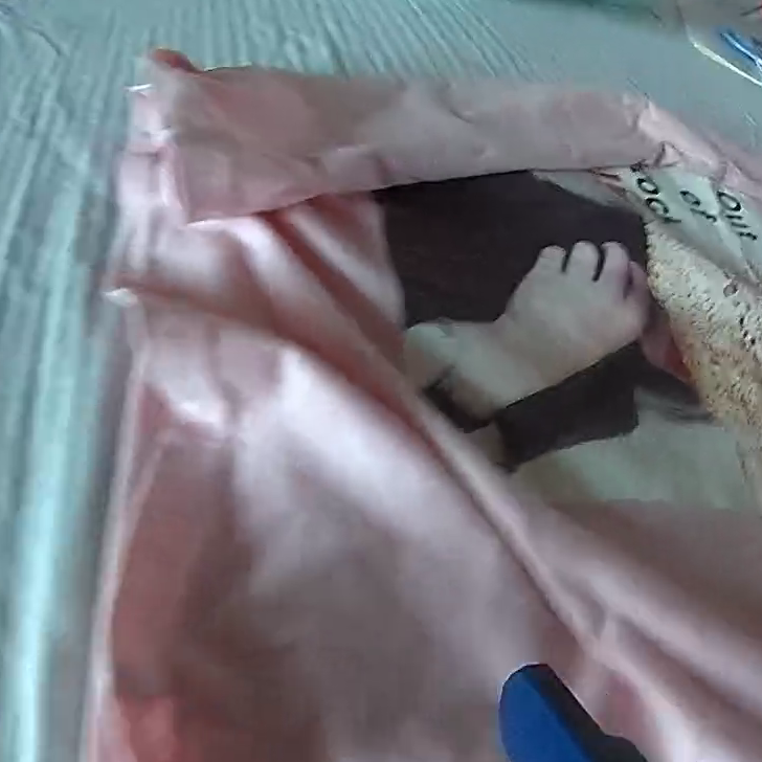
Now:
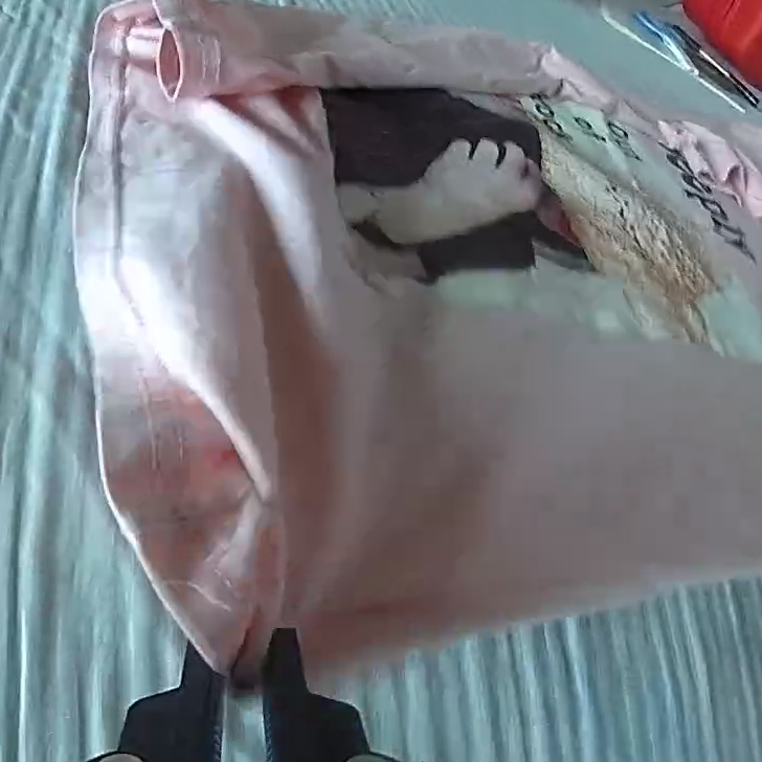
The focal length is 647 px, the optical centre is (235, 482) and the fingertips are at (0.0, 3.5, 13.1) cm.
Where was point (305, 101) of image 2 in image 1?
[359, 208]
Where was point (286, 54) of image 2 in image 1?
[321, 153]
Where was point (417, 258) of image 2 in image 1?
[498, 433]
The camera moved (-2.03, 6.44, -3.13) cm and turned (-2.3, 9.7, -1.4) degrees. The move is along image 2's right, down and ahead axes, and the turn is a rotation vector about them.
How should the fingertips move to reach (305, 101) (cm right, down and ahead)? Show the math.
Match in image 1: (359, 208)
Lens distortion: too large to triangulate
Estimated depth: about 21.5 cm
Right of the camera: about 2.7 cm
Down from the camera: about -14.6 cm
From the fingertips = (right, down, depth) - fingertips = (2.7, -14.6, 21.5) - (0.0, 3.5, 13.1) = (2.7, -18.1, 8.4) cm
Between the fingers? no
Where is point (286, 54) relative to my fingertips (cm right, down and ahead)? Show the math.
Match in image 1: (321, 153)
Lens distortion: too large to triangulate
Estimated depth: about 22.4 cm
Right of the camera: about 2.1 cm
Down from the camera: about -17.6 cm
From the fingertips = (right, down, depth) - fingertips = (2.1, -17.6, 22.4) - (0.0, 3.5, 13.1) = (2.1, -21.1, 9.3) cm
Between the fingers? no
